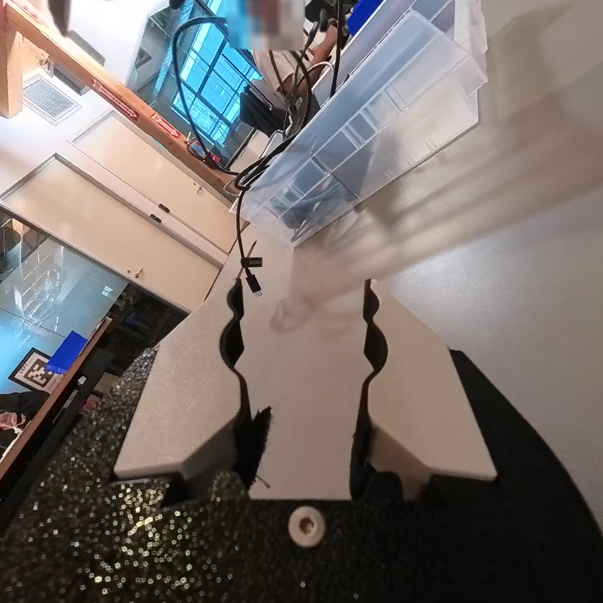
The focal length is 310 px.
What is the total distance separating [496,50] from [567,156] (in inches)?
8.72

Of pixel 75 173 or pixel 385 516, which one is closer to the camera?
pixel 385 516

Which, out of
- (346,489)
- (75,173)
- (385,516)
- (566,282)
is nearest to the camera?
(385,516)

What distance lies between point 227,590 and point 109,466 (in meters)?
0.03

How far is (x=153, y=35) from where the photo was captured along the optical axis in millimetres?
4188

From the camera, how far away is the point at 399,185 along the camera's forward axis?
1.037 feet

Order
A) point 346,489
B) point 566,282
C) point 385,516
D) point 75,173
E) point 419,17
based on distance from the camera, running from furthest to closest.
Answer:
point 75,173, point 419,17, point 346,489, point 566,282, point 385,516

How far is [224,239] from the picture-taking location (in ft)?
16.53

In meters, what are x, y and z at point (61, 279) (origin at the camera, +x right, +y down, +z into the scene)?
(-2.688, -0.233, 3.480)

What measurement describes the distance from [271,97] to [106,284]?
309.1 cm

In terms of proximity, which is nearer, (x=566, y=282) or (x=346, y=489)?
(x=566, y=282)

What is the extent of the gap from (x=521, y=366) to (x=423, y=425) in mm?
95

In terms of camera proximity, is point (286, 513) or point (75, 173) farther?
point (75, 173)

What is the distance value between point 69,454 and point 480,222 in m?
0.23

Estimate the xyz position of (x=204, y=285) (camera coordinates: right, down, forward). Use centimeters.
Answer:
(-143.4, -22.2, 455.7)

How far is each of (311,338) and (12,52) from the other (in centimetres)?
464.1

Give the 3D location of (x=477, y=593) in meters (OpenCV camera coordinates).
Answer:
(0.024, 0.041, 0.041)

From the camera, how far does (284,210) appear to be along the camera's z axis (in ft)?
1.31

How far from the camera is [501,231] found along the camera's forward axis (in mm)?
185

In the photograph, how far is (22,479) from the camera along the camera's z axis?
1.21 metres

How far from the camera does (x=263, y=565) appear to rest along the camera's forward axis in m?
0.04

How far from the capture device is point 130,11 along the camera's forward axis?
3788 mm

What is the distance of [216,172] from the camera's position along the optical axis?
11.815ft
